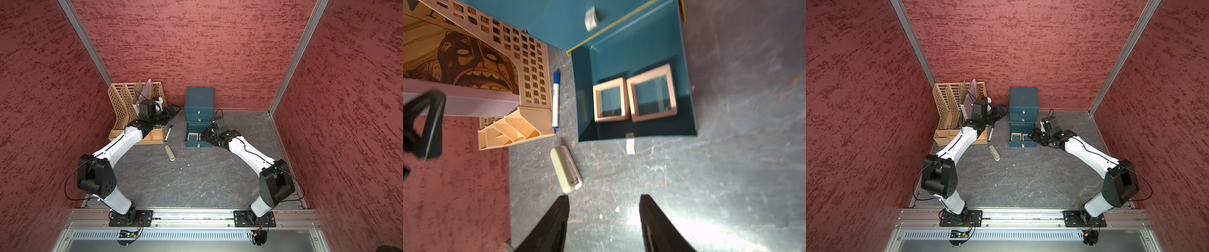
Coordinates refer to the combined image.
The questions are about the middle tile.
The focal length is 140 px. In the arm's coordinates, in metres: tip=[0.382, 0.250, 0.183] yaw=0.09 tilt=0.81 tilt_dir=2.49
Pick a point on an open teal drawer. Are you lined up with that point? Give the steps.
Open teal drawer: pixel (621, 61)
Where the gripper would land if it went straight down: (666, 162)
Gap right in the picture ≈ -0.074 m
Gap up in the picture ≈ 0.171 m
Picture right, in the arm's axes = (cos(yaw), sin(yaw)) = (cos(0.09), sin(0.09)) = (0.996, 0.090)
Picture up, in the arm's axes = (-sin(yaw), cos(yaw)) = (-0.090, 0.996)
Move = gap right × picture right + gap up × picture up = -0.074 × (0.996, 0.090) + 0.171 × (-0.090, 0.996) = (-0.089, 0.164) m
Target = tip + move = (0.382, 0.250) + (-0.089, 0.164) = (0.293, 0.414) m
Distance to move = √((-0.089)² + 0.164²) = 0.187 m
Lined up (within 0.02 m)? 0.187 ≥ 0.02, so no
